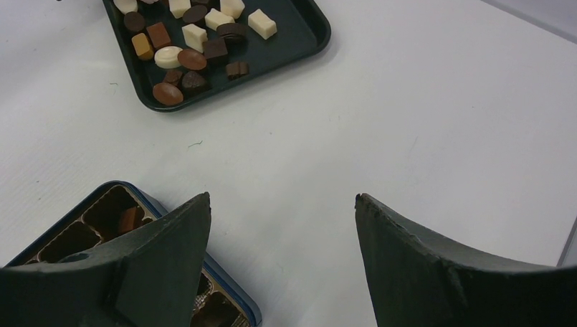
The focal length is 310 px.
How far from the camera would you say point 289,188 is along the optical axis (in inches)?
12.77

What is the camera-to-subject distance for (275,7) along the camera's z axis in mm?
417

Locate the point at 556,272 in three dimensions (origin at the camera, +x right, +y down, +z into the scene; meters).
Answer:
(0.036, 0.015, 0.042)

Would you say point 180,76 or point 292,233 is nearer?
point 292,233

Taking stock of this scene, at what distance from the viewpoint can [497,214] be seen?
0.32 meters

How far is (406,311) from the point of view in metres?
0.09

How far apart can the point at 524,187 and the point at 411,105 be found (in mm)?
145

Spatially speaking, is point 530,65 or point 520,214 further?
point 530,65

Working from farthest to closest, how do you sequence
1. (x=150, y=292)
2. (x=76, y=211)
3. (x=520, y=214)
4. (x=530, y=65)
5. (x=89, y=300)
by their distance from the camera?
(x=530, y=65), (x=520, y=214), (x=76, y=211), (x=150, y=292), (x=89, y=300)

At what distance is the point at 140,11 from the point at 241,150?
0.816 ft

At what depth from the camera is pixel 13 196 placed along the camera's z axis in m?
0.32

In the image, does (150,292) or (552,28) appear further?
(552,28)

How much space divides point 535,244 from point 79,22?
59.6 cm

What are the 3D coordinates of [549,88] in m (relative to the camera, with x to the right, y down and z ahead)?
(0.314, -0.090, 0.373)

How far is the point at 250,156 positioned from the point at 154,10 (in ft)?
0.83

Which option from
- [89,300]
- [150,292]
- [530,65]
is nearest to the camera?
[89,300]

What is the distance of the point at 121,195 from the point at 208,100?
0.480 ft

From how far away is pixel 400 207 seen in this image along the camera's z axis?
12.51 inches

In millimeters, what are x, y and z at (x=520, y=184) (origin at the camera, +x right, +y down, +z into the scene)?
(245, 22, 327)

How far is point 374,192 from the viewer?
324mm

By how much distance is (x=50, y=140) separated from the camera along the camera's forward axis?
34.4 centimetres

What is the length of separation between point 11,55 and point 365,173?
1.518 feet

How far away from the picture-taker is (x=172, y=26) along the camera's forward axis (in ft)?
1.31
